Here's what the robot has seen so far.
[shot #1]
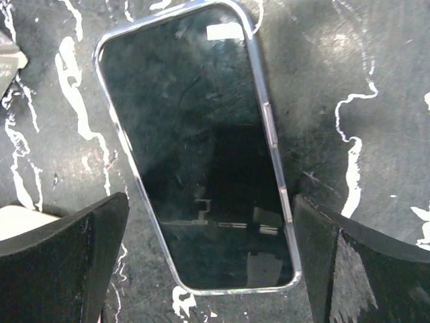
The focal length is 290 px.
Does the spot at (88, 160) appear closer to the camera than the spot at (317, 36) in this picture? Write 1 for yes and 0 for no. 0
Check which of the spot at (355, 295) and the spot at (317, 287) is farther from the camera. the spot at (317, 287)
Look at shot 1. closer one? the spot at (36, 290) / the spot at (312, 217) the spot at (36, 290)
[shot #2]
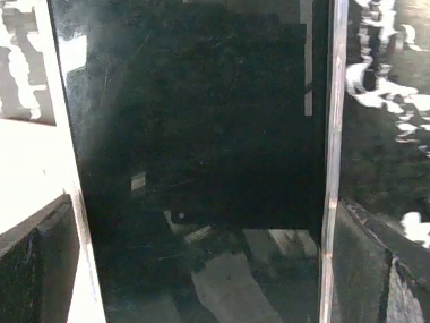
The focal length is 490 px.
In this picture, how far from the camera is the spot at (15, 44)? 247 mm
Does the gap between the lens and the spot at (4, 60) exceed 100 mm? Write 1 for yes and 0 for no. 1
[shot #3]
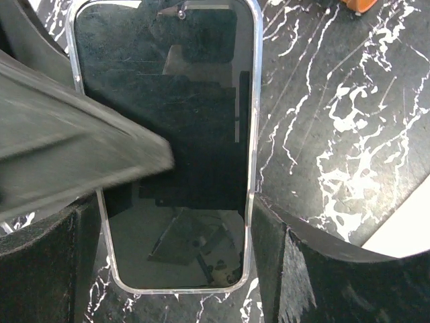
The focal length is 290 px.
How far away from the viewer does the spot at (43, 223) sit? 99 mm
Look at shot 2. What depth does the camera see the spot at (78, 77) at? 128 mm
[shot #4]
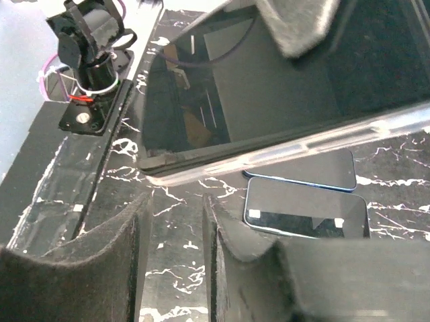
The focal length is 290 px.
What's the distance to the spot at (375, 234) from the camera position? 360 mm
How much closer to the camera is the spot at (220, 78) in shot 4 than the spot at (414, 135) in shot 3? 122 mm
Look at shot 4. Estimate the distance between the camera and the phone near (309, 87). 86 mm
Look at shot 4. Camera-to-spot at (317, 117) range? 82 mm
